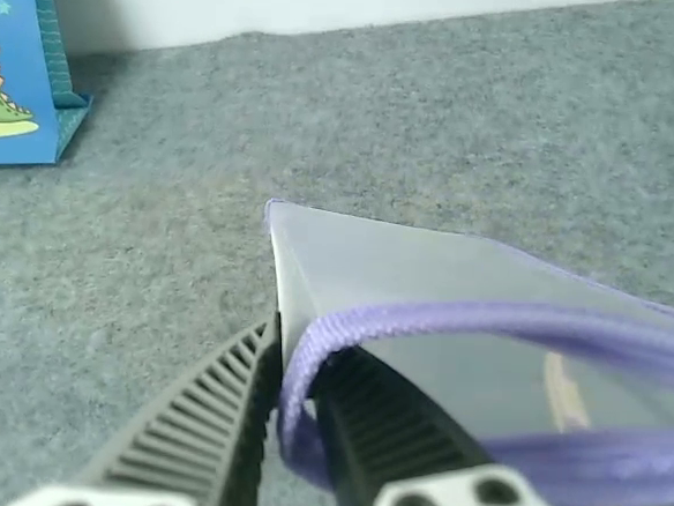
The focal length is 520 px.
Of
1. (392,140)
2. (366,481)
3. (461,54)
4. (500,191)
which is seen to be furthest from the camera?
(461,54)

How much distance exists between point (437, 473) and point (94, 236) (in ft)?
1.062

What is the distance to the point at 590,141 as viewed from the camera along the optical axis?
354mm

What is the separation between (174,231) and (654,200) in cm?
30.1

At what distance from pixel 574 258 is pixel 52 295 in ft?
1.030

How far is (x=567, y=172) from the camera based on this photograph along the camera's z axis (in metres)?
0.341

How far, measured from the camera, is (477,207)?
0.332m

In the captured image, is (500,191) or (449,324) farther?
(500,191)

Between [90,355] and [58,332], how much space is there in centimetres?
2.9

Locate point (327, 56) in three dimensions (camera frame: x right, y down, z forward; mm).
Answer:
(-8, -166, 439)

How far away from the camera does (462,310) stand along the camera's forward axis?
0.103 meters

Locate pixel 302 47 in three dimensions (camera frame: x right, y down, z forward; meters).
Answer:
(-0.029, -0.177, 0.448)

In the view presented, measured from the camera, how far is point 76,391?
0.928ft

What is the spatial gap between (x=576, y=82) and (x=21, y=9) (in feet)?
1.302

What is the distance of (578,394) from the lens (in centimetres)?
23.6

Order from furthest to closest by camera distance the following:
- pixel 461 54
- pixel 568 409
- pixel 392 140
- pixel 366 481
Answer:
pixel 461 54 → pixel 392 140 → pixel 568 409 → pixel 366 481

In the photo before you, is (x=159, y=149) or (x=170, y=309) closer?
(x=170, y=309)

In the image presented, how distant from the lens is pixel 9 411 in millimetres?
280

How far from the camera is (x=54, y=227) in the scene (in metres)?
0.355

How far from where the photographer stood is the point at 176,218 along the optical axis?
0.348 meters

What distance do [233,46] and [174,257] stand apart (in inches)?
8.78

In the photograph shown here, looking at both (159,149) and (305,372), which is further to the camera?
(159,149)

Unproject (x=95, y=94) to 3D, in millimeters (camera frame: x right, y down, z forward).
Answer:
(-205, -134, 436)
